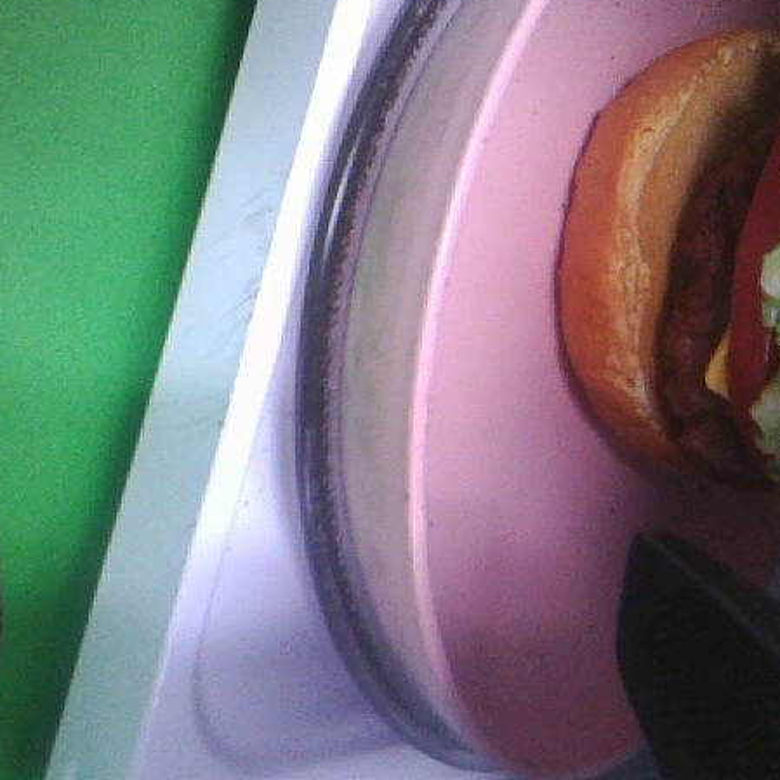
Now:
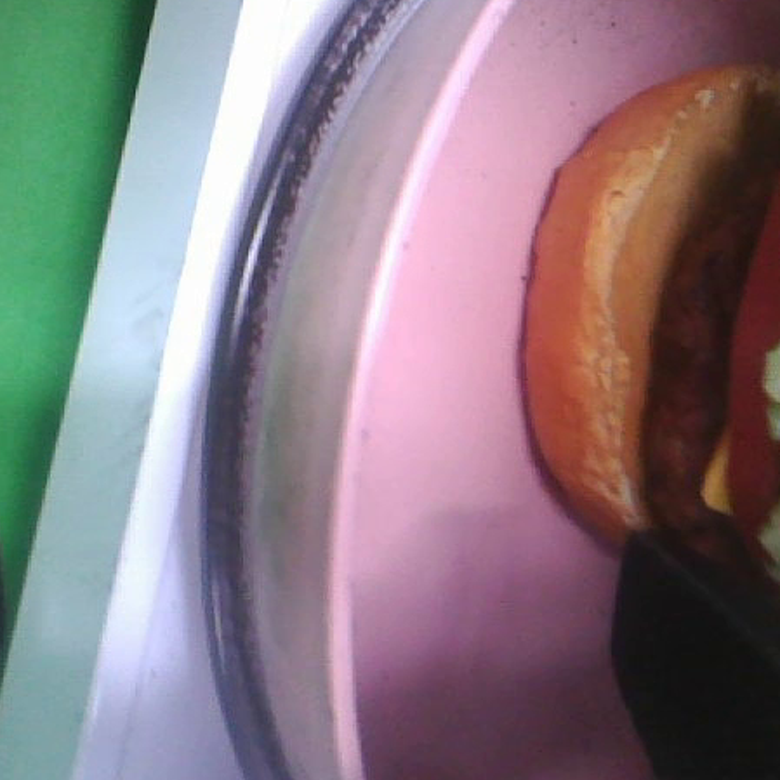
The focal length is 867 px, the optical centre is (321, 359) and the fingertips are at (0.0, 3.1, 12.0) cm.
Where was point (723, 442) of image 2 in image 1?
[725, 336]
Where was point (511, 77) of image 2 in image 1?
[564, 30]
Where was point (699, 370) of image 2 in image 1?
[708, 279]
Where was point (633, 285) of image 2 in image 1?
[657, 207]
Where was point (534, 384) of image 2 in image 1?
[567, 298]
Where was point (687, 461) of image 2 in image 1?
[693, 354]
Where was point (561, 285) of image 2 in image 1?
[596, 208]
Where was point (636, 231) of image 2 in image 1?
[662, 162]
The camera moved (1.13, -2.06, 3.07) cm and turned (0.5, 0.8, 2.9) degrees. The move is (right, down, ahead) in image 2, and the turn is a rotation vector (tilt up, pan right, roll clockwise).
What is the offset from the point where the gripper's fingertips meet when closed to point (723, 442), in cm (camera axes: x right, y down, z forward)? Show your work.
Same point in image 1: (725, 336)
Lens distortion: small
Without the rotation = (725, 336) rotated by (-0.5, -0.8, -2.9) degrees = (709, 324)
Shift in y = 324 − 442 = -118 px
Pixels from centre = 324 − 359 = -35 px
Depth = (focal length × move down − pixels from centre × move ahead) ÷ shift = (867 × (-2.06) − (-35) × 3.07) ÷ (-118) = (-1786.02 − (-107.45)) ÷ (-118) = -1678.57 ÷ (-118) = 14.2 cm
Right of the camera = (x − centre x) × depth ÷ focal length = (723 − 321) × 14.2 ÷ 867 = 6.6 cm
Down from the camera = (y − centre y) × depth ÷ focal length = (442 − 359) × 14.2 ÷ 867 = 1.4 cm
From the fingertips = (right, down, depth) − fingertips = (6.6, 1.4, 14.2) − (0.0, 3.1, 12.0) = (6.6, -1.7, 2.2) cm
Between the fingers? no
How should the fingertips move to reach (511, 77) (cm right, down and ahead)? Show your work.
Same point in image 1: (564, 30)
Lens distortion: small
Without the rotation = (564, 30) rotated by (-0.5, -0.8, -2.9) degrees = (534, 28)
Shift in y = 28 − 77 = -49 px
Pixels from centre = 28 − 359 = -331 px
Depth = (focal length × move down − pixels from centre × move ahead) ÷ shift = (867 × (-2.06) − (-331) × 3.07) ÷ (-49) = (-1786.02 − (-1016.17)) ÷ (-49) = -769.85 ÷ (-49) = 15.7 cm
Right of the camera = (x − centre x) × depth ÷ focal length = (511 − 321) × 15.7 ÷ 867 = 3.4 cm
Down from the camera = (y − centre y) × depth ÷ focal length = (77 − 359) × 15.7 ÷ 867 = -5.1 cm
From the fingertips = (right, down, depth) − fingertips = (3.4, -5.1, 15.7) − (0.0, 3.1, 12.0) = (3.4, -8.2, 3.7) cm
Between the fingers? no
